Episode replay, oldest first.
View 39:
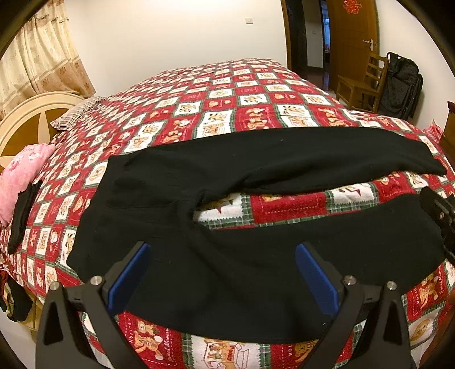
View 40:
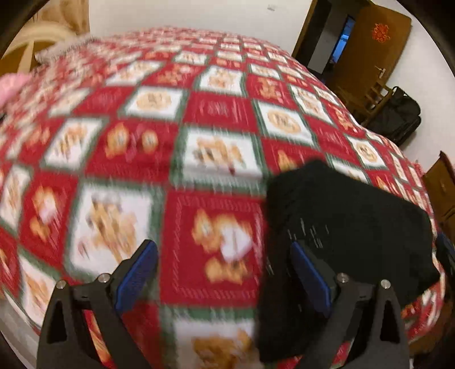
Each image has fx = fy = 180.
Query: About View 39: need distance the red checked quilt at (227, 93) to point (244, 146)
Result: Around 315 mm.
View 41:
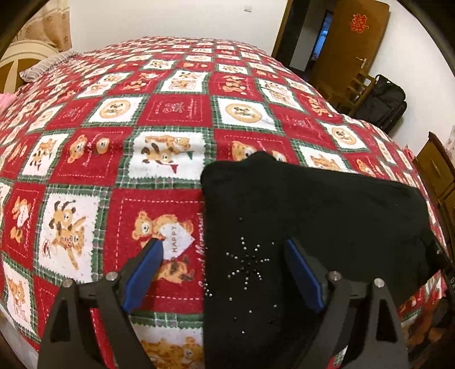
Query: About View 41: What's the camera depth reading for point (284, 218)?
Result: Around 123 mm.
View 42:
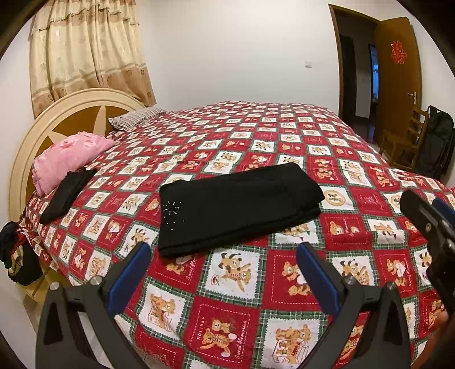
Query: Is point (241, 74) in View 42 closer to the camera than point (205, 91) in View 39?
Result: No.
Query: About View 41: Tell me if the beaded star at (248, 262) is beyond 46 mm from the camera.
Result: Yes.
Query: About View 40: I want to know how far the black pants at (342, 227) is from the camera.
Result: Around 115 mm.
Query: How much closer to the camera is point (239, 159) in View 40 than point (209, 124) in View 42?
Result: 736 mm.
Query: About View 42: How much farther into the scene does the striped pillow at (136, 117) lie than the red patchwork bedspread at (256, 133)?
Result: Around 735 mm.
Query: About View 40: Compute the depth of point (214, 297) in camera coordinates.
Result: Around 113 mm.
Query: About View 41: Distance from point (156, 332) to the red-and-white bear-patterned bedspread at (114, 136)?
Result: Around 195 mm.
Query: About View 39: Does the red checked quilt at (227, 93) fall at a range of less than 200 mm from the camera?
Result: No.
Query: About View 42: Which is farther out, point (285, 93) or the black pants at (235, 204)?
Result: Point (285, 93).
